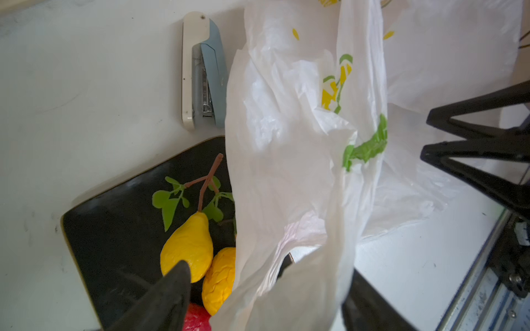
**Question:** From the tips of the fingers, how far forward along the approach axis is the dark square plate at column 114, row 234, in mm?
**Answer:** 94 mm

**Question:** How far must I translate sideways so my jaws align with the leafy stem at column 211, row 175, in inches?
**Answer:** left 2.3 in

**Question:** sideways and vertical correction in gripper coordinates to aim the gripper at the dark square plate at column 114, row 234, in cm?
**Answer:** left 16.7 cm and down 7.1 cm

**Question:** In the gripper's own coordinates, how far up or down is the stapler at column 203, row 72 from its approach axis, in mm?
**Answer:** up 81 mm

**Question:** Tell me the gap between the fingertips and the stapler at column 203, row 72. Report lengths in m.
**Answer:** 0.243 m

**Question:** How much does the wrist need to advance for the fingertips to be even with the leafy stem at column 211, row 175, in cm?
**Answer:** 11.9 cm

